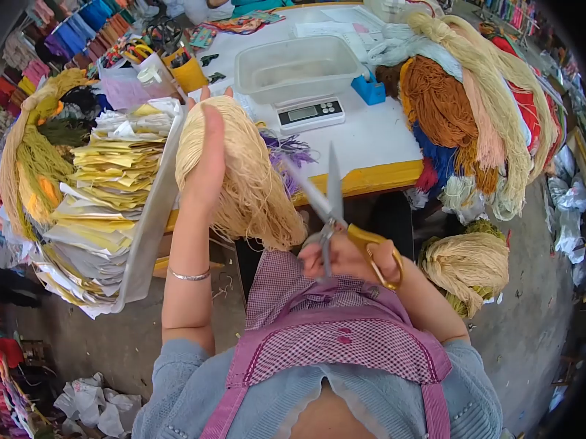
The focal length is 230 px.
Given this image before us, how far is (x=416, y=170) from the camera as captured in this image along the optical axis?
430 millimetres

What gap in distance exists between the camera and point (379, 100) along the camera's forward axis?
474mm

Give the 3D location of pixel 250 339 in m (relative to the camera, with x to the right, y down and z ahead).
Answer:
(-0.055, 0.166, 0.277)

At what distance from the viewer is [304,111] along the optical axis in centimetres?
47.3

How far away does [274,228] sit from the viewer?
437 mm

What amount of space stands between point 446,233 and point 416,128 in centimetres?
75.5

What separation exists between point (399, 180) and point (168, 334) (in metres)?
0.514

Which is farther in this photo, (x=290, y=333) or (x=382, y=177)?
(x=382, y=177)

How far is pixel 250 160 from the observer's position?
0.257m

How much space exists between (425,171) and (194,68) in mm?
647

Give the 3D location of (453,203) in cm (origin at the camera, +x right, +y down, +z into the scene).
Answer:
(38.6, -3.9, 44.3)

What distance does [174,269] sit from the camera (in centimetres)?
27.4

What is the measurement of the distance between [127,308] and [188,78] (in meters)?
1.257

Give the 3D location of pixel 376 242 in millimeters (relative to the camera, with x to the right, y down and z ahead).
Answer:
(102, 27, 264)

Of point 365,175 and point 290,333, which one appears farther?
point 365,175

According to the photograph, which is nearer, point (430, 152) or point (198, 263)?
point (198, 263)

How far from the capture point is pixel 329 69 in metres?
0.476

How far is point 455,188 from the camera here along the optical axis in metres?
0.411

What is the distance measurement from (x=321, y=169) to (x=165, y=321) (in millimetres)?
402

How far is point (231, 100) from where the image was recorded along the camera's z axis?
252mm

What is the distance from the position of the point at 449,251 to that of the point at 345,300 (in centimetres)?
50.1
